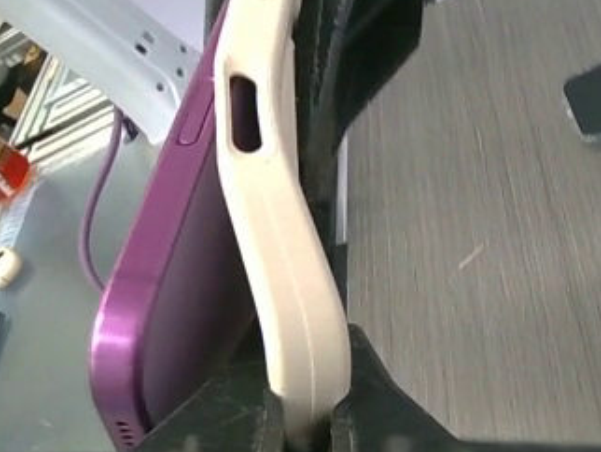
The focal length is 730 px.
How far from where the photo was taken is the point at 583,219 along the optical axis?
47.7 cm

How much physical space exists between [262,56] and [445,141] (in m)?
0.480

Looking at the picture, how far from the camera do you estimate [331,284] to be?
0.104 m

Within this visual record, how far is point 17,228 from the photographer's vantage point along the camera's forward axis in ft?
3.018

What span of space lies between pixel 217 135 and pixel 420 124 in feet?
1.702

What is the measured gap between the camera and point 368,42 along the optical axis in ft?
0.645

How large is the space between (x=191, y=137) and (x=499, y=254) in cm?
40.2

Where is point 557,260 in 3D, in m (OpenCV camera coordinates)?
(0.167, 0.023, 0.470)

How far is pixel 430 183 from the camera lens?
57.5 centimetres

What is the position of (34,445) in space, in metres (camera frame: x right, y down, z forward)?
(-0.237, 0.196, 0.653)

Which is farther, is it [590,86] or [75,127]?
[75,127]

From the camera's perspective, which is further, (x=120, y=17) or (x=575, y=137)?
(x=575, y=137)

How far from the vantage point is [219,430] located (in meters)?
0.086

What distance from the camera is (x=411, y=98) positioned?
65.1cm

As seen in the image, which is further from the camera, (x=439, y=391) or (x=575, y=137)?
(x=575, y=137)

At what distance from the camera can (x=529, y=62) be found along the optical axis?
593 mm

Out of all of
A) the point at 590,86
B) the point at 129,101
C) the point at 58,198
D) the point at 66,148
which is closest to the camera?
the point at 129,101

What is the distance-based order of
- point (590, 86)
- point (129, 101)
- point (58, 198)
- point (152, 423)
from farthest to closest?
point (58, 198) → point (590, 86) → point (129, 101) → point (152, 423)

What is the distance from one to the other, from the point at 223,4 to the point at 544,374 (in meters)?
0.336

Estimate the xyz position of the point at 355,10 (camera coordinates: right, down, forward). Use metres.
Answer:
(0.014, -0.054, 0.185)

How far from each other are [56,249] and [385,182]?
16.62 inches

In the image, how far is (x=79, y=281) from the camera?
77.3 cm

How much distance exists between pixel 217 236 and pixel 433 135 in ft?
1.660
